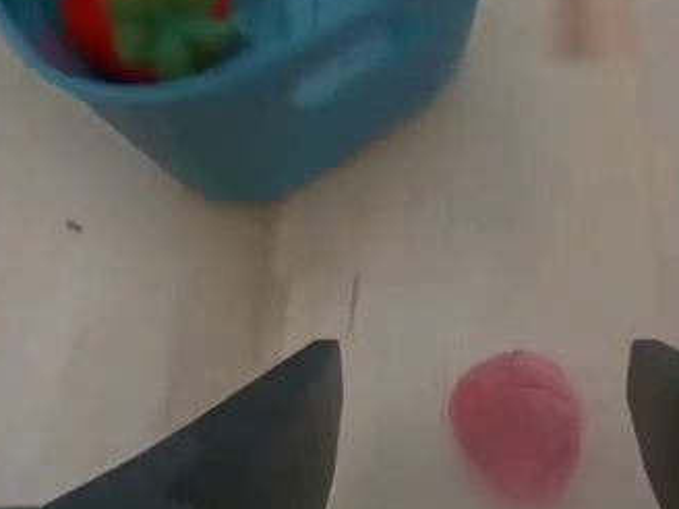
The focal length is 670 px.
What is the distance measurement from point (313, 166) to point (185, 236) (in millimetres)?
38

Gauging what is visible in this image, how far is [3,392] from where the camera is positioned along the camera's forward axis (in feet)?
0.542

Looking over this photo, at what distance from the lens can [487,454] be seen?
125 mm

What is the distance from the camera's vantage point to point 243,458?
68 millimetres

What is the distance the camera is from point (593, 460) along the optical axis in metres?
0.139

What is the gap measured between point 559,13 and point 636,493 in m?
0.131

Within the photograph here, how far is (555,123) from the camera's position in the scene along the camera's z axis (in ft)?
0.563

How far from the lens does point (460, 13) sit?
15.4 cm

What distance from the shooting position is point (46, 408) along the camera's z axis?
0.162 m

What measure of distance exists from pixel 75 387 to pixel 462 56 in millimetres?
125

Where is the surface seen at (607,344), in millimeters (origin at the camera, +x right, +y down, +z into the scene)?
(62, 21, 148)

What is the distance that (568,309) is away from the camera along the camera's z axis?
0.499ft

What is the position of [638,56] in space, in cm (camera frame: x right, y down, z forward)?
(8.3, -5.5, 17.6)

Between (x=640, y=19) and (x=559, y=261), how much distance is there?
0.080 metres

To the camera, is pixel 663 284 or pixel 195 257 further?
pixel 195 257

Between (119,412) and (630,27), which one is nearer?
(119,412)

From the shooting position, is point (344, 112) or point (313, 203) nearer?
point (344, 112)

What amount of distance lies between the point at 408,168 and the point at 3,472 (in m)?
0.116

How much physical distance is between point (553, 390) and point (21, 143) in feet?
0.503

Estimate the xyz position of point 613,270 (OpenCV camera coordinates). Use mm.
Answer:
(66, 4, 154)

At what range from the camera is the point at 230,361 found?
0.160m
